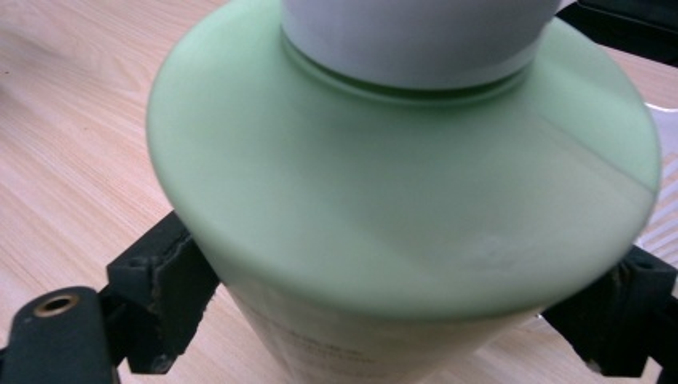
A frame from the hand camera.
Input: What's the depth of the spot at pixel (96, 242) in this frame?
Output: Approximately 0.236m.
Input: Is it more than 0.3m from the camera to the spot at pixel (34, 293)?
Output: no
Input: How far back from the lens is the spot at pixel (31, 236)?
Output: It's about 0.237m away.
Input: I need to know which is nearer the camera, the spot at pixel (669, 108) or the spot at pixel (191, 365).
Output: The spot at pixel (191, 365) is nearer the lens.
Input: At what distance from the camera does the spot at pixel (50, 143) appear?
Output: It's about 0.288m away.
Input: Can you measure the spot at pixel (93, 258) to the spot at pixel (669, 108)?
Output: About 0.526m apart.
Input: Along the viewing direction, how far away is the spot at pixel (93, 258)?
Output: It's about 0.228m away.
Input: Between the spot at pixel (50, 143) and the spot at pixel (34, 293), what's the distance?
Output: About 0.138m.
